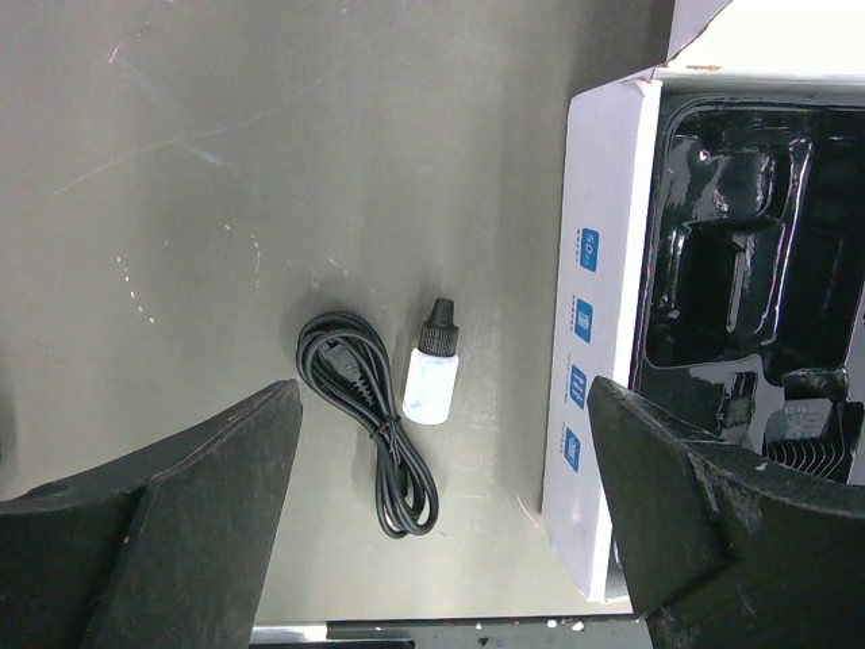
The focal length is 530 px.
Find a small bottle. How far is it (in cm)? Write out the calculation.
Position in the image: (434, 361)
Edges: (423, 424), (445, 298)
Apparent size = √((445 - 423)² + (424 - 298)²) = 128 px
Real size ≈ 5.5 cm
Distance = focal length · real size / apparent size = 530 · 5.5 / 128 = 22.8 cm
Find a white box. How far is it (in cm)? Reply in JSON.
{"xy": [727, 43], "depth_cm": 15.5}
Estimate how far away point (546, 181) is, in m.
0.23
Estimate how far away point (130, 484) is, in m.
0.07
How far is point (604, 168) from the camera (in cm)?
18.9
